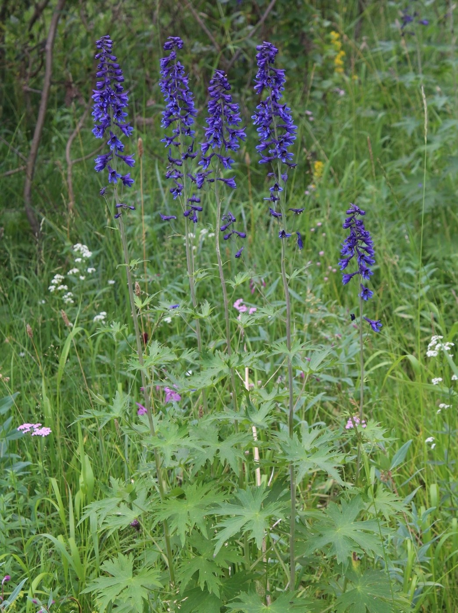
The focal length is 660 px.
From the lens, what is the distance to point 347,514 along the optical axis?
1.97 meters

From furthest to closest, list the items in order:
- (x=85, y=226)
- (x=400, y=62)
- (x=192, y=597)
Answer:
1. (x=400, y=62)
2. (x=85, y=226)
3. (x=192, y=597)

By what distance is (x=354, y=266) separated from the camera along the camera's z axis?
4.15 meters

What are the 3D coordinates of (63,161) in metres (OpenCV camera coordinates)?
(-1.35, -1.19, 5.43)

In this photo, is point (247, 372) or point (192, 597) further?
point (247, 372)

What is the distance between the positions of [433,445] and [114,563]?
137 cm

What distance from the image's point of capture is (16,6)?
5.68 metres

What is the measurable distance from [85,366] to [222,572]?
1.82m

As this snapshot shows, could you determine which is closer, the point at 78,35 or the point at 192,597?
the point at 192,597

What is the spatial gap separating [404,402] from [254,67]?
11.8ft

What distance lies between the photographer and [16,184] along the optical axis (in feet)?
17.4

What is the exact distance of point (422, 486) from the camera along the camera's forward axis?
118 inches

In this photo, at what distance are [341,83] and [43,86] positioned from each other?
2.73 m

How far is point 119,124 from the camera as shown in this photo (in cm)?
223

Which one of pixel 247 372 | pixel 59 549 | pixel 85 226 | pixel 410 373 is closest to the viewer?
pixel 59 549

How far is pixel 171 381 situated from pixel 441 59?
18.4ft

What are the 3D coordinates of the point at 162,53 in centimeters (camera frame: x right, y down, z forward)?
(-60, -226, 592)

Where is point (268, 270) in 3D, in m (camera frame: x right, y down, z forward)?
(0.25, -0.22, 4.14)

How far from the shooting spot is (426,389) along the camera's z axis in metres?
3.20

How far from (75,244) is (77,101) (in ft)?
6.94

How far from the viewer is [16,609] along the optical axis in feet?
8.23

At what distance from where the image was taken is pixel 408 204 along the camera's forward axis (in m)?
4.62

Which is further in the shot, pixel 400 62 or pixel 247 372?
pixel 400 62
